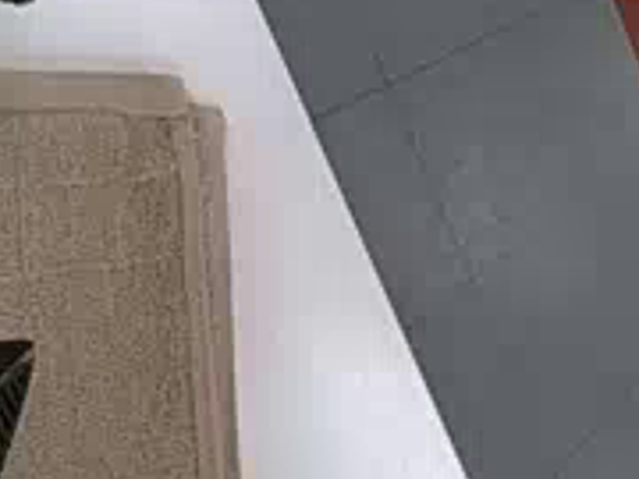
The estimated depth of point (232,1) from the camera is 317 mm.
The segment joining point (552,164) and point (97,97) has a length of 1475 mm.
Measured from the camera, point (246,452) is 306 mm away.
In camera coordinates, point (552,164) has a depth of 1634 mm.
The distance from the camera to point (388,122) comes out to 1394 mm.
